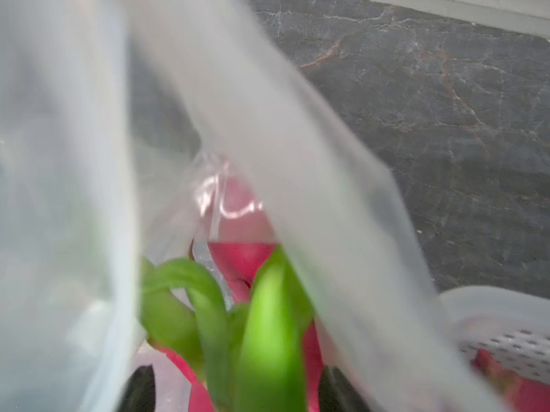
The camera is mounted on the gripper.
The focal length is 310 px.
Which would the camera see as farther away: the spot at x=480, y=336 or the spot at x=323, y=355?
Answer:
the spot at x=480, y=336
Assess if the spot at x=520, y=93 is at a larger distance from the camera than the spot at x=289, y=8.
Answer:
no
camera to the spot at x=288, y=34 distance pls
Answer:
35.0 centimeters
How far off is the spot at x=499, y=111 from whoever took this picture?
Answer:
29.4 centimeters
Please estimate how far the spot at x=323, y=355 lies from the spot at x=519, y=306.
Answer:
11.0 centimeters
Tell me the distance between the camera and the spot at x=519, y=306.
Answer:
16.3 centimeters
